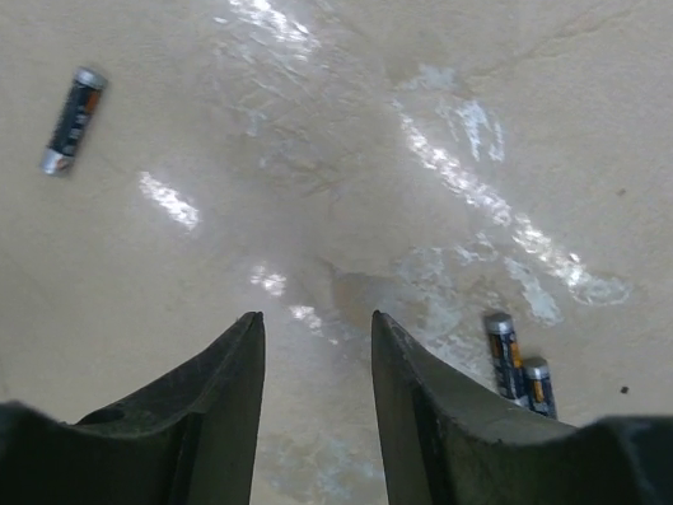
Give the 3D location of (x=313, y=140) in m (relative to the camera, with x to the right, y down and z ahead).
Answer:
(-0.009, -0.042, 0.189)

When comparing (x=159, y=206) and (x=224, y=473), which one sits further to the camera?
(x=159, y=206)

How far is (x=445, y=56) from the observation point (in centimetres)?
18.1

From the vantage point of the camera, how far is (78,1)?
183 mm

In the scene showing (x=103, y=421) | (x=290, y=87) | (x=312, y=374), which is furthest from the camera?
(x=312, y=374)

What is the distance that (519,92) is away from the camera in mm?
182

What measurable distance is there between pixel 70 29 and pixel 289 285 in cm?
12.7

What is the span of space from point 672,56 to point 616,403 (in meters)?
0.13

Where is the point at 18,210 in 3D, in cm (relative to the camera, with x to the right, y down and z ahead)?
(-13.1, -1.7, 20.1)

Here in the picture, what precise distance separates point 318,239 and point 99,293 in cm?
9.6

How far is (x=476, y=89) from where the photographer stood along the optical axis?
0.600 feet

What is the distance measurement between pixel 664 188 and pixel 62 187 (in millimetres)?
231

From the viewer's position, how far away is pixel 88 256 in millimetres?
204

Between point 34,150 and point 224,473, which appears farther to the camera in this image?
point 34,150

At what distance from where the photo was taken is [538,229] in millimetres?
192

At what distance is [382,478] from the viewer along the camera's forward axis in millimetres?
218

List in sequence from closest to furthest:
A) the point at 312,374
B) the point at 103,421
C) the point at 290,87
the point at 103,421, the point at 290,87, the point at 312,374

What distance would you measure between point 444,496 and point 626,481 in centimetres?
3.4

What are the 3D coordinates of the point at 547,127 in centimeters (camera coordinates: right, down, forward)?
(7.7, -4.5, 18.4)

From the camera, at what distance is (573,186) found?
18.8 centimetres

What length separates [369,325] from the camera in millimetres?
203

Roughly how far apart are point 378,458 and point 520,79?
0.16 meters
